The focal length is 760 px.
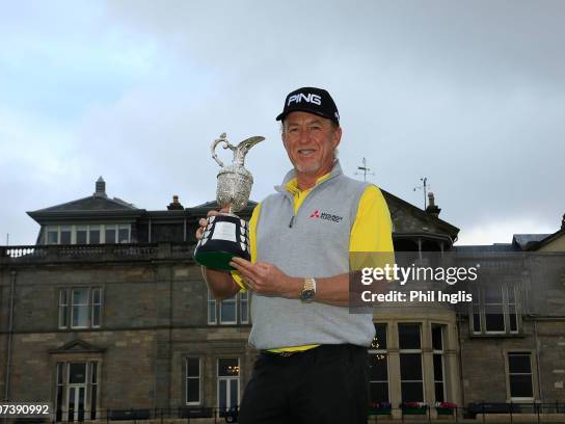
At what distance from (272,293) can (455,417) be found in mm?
31493

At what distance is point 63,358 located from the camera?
115 ft

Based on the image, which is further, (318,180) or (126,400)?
(126,400)

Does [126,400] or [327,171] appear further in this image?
[126,400]

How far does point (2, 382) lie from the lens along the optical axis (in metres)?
35.0

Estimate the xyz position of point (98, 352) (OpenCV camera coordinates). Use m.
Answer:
(-8.51, 6.49, 35.01)

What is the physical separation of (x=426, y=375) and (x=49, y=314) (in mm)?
17601

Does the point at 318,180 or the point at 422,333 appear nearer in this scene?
the point at 318,180

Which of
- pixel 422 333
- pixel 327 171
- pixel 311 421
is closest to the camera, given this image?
pixel 311 421

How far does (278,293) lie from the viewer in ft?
11.4

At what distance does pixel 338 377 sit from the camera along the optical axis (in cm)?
346

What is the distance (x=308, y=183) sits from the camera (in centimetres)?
408

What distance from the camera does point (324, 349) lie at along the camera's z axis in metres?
3.54

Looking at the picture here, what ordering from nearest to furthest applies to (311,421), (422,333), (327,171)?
(311,421)
(327,171)
(422,333)

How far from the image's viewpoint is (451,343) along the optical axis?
111ft

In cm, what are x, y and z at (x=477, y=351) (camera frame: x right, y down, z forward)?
(919, 659, 3558)

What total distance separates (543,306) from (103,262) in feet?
69.2

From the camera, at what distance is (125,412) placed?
3356cm

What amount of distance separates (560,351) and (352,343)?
34849 mm

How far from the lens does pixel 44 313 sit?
35.7m

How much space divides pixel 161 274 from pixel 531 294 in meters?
17.7

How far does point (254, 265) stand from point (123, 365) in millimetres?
33104

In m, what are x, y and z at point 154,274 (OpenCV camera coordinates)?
(-6.10, 2.99, 36.08)
